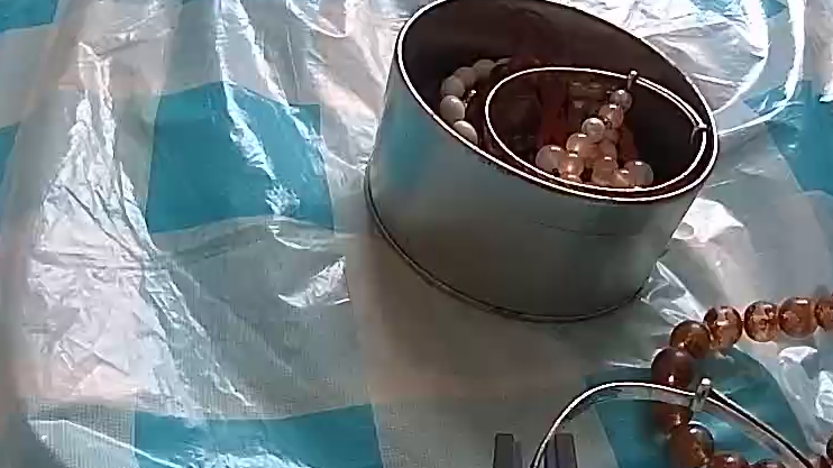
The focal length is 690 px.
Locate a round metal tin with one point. (545, 238)
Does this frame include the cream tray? Nope.
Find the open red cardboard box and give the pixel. There isn't an open red cardboard box in this view.
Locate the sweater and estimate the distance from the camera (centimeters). I'd need a view that shows the sweater, and this one doesn't.
